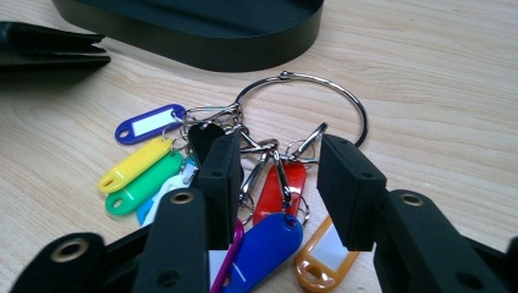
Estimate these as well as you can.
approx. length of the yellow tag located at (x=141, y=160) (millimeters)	46
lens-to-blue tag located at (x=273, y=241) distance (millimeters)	120
